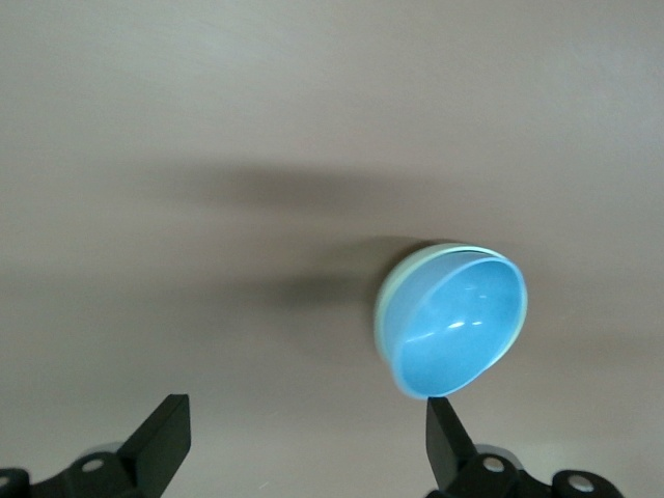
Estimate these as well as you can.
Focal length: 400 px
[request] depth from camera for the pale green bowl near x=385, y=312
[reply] The pale green bowl near x=385, y=312 sits about 33.1 cm away.
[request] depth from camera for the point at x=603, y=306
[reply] The point at x=603, y=306 sits about 43.9 cm away.
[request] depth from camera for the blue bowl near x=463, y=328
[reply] The blue bowl near x=463, y=328 sits about 36.9 cm away.
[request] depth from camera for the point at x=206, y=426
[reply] The point at x=206, y=426 sits about 40.1 cm away.
